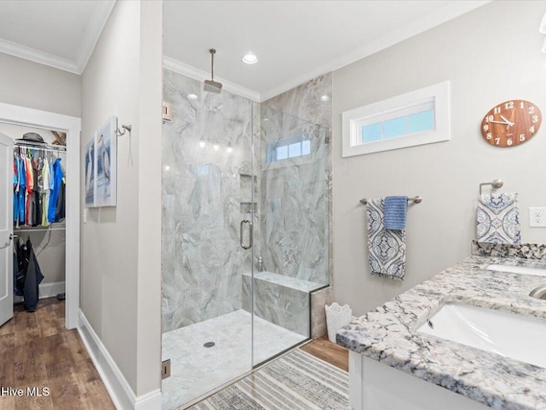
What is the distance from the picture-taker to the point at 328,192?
2902mm

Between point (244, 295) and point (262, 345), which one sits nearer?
point (262, 345)

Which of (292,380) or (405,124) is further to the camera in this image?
(405,124)

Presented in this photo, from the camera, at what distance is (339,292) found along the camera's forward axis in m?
2.79

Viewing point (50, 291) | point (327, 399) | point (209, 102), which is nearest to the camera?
point (327, 399)

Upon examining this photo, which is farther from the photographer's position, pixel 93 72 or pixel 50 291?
pixel 50 291

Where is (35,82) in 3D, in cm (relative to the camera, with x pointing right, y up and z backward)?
(-223, 115, -264)

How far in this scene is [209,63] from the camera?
2856 mm

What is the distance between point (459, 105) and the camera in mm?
2086

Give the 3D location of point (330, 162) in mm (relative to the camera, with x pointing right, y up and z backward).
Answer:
(579, 426, -2894)

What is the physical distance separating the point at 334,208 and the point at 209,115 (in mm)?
1519

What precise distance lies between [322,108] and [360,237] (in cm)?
138

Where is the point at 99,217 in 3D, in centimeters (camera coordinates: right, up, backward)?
(-137, -10, -223)

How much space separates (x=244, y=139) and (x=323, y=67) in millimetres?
1100

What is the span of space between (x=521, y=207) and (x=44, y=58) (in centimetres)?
406

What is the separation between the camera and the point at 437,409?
524 millimetres

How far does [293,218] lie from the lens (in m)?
3.13

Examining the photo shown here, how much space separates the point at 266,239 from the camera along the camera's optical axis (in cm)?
327

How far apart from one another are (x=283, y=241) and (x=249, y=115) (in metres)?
1.39

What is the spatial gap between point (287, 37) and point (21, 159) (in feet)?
11.1

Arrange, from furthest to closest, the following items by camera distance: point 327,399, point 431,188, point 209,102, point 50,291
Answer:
point 50,291, point 209,102, point 431,188, point 327,399

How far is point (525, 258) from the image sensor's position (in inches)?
70.2

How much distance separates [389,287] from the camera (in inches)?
96.2
